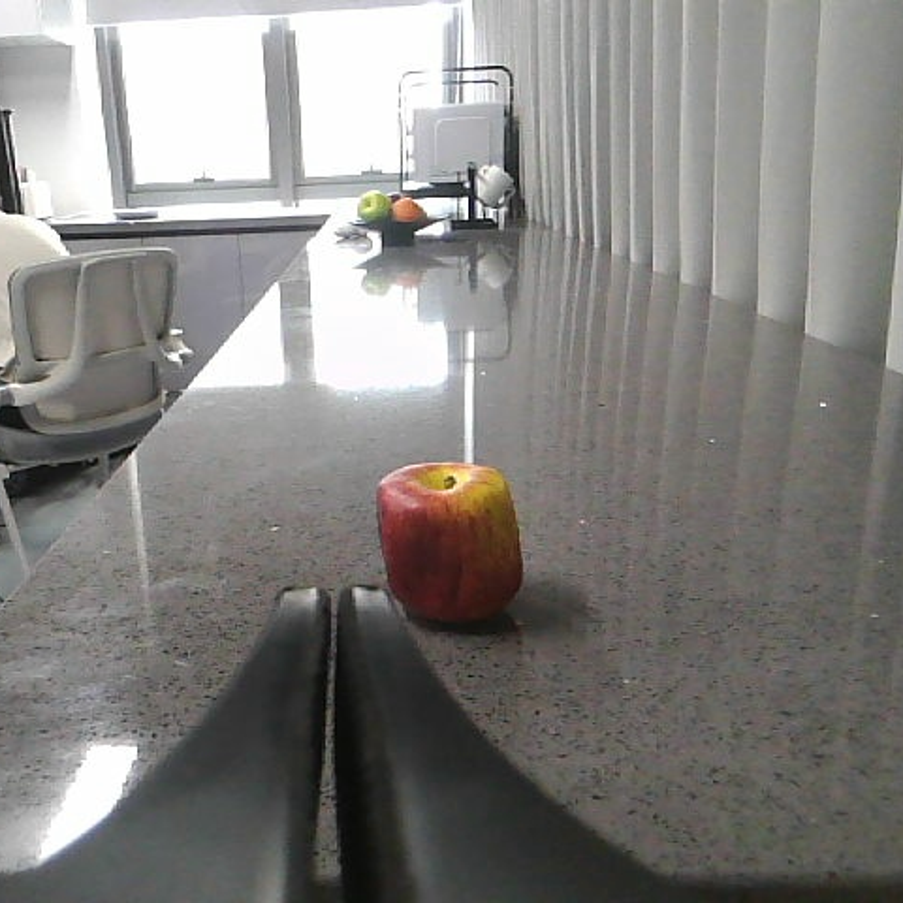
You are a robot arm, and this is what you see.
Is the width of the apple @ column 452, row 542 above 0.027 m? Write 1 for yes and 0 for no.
1
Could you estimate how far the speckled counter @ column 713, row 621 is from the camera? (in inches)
16.5 in.
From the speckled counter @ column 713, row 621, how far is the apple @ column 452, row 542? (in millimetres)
126 mm.
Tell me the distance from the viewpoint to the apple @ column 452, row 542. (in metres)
0.402 m.
